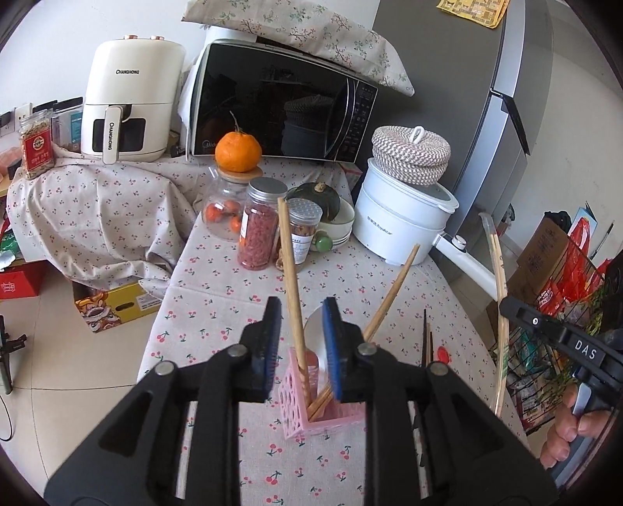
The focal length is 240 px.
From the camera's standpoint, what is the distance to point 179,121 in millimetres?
511

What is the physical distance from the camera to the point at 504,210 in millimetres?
942

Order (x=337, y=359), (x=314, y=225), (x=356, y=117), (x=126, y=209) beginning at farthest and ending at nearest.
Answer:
1. (x=356, y=117)
2. (x=126, y=209)
3. (x=314, y=225)
4. (x=337, y=359)

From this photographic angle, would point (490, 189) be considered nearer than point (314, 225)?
No

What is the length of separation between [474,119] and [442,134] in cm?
12.0

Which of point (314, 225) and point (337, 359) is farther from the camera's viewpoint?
point (314, 225)

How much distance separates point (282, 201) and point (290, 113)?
1.422 feet

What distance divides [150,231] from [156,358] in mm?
352

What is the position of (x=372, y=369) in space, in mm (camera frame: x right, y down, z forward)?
(23, 39, 66)

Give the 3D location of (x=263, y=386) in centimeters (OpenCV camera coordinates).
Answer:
(-1.2, 4.5, 6.6)

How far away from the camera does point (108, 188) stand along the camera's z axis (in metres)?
0.37

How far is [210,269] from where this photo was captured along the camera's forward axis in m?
0.37

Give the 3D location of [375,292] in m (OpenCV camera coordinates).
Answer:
(0.140, 0.090, 0.432)

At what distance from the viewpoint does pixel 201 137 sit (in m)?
0.42

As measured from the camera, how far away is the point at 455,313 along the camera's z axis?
0.43m

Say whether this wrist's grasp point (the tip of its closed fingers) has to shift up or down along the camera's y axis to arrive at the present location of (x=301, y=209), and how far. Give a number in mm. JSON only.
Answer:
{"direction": "up", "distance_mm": 90}

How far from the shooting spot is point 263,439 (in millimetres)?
192

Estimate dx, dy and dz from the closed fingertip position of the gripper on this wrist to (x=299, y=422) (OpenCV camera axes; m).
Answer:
(-0.001, 0.116, 0.032)

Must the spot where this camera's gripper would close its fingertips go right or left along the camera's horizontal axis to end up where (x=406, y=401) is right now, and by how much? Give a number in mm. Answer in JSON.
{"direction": "right", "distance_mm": 29}

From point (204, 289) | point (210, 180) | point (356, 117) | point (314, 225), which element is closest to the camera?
point (204, 289)

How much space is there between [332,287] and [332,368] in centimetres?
34.5

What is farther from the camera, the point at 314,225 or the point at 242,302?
the point at 314,225

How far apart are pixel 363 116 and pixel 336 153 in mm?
135

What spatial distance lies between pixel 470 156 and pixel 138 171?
32.39 inches

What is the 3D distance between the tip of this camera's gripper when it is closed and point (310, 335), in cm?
6.8

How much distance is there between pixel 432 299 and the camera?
45.0 cm

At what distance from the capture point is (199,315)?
0.983 feet
